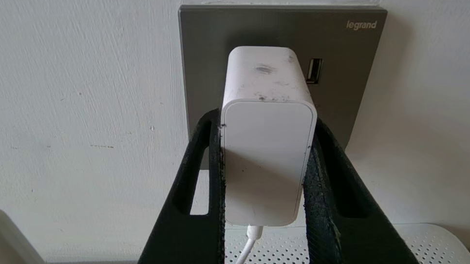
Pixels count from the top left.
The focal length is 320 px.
(1) In three-dimensional space, how far apart are the flat white perforated router and the square dark-grey wall socket plate in centimeters? Roughly is fine. Spell it out.
Solution: fourteen centimetres
(2) What does the small white cube-shaped plastic adapter measure across in centimeters? Roughly is fine. Spell it out.
Solution: three centimetres
(3) Looking at this picture, how long is the small white cube-shaped plastic adapter in centimeters? Roughly is fine. Spell it out.
Solution: seven centimetres
(4) If I'm looking through this camera, how far away is the square dark-grey wall socket plate in centimeters? Roughly is fine. Spell it out.
Solution: fourteen centimetres
(5) What's nearer the camera in this picture, the small white cube-shaped plastic adapter or the flat white perforated router?
Solution: the small white cube-shaped plastic adapter
